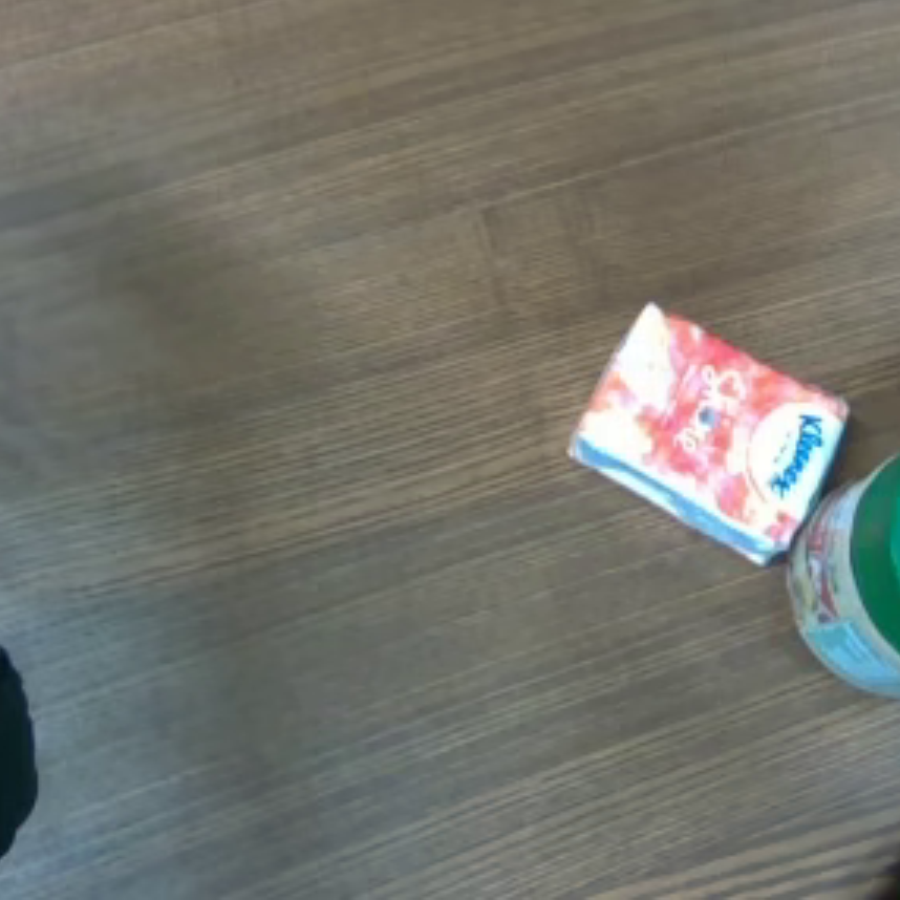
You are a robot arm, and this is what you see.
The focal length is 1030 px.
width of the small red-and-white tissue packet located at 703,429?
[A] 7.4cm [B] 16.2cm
A
